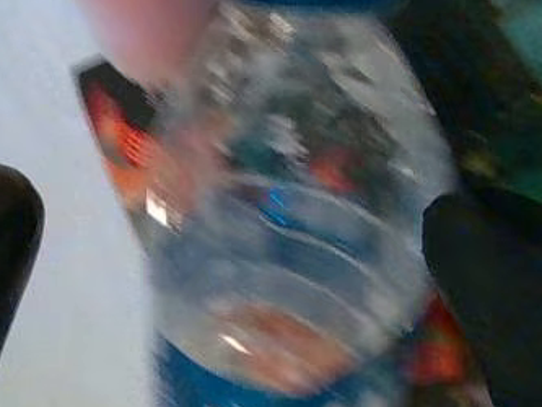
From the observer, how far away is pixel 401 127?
11.5 centimetres

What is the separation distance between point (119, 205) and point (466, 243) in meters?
0.188

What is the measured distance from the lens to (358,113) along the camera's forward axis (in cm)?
11.1

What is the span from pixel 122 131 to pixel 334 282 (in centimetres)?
11.5

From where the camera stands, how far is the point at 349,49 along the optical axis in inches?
4.16

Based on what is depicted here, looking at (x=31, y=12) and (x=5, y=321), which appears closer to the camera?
(x=5, y=321)

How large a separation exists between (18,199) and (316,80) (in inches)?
1.96

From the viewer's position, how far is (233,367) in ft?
0.432

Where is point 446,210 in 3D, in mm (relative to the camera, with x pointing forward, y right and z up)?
(99, 25, -1)

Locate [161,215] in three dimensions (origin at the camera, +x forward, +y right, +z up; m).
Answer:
(0.131, -0.022, -0.003)

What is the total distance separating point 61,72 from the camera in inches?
9.83

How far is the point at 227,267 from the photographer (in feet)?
0.409

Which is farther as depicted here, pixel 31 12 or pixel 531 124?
pixel 31 12

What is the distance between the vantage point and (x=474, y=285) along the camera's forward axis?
0.094 metres

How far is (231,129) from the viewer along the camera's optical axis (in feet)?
0.371

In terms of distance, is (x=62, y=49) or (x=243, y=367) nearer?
(x=243, y=367)

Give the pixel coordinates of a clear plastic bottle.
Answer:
(285,238)
